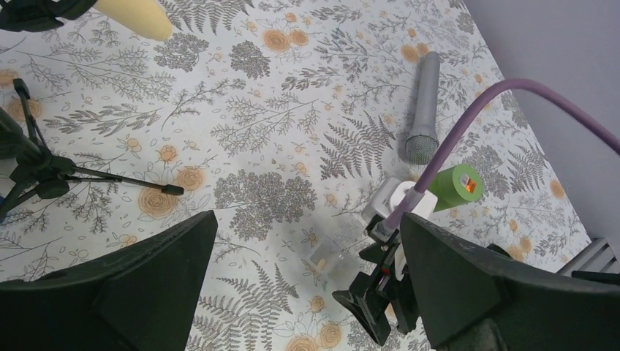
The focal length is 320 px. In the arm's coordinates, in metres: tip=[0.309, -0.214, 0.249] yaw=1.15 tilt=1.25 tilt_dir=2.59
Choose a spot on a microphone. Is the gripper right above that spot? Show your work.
Microphone: at (422, 142)
Where the gripper would land: (228, 262)
Gap right in the picture: about 0.264 m
Gap up in the picture: about 0.182 m
Picture right, in the arm's axes = (cos(yaw), sin(yaw)) = (cos(1.15), sin(1.15)) = (0.408, 0.913)
Picture up, in the arm's axes = (-sin(yaw), cos(yaw)) = (-0.913, 0.408)
Move = gap right * picture right + gap up * picture up = 0.264 * (0.408, 0.913) + 0.182 * (-0.913, 0.408) = (-0.058, 0.315) m
Goal = tip + move = (0.309, -0.214) + (-0.058, 0.315) = (0.251, 0.101) m
Length of the move = sqrt((-0.058)^2 + 0.315^2) = 0.320 m
Lined up (within 0.02 m)? 0.320 >= 0.02, so no
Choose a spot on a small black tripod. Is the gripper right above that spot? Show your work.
Small black tripod: at (44, 168)
Where the gripper would land: (228, 262)
Gap right in the picture: about -0.167 m
Gap up in the picture: about 0.062 m
Picture right, in the arm's axes = (cos(yaw), sin(yaw)) = (cos(1.15), sin(1.15)) = (0.408, 0.913)
Picture up, in the arm's axes = (-sin(yaw), cos(yaw)) = (-0.913, 0.408)
Move = gap right * picture right + gap up * picture up = -0.167 * (0.408, 0.913) + 0.062 * (-0.913, 0.408) = (-0.125, -0.127) m
Goal = tip + move = (0.309, -0.214) + (-0.125, -0.127) = (0.184, -0.341) m
Length of the move = sqrt((-0.125)^2 + (-0.127)^2) = 0.178 m
Lined up (within 0.02 m)? 0.178 >= 0.02, so no
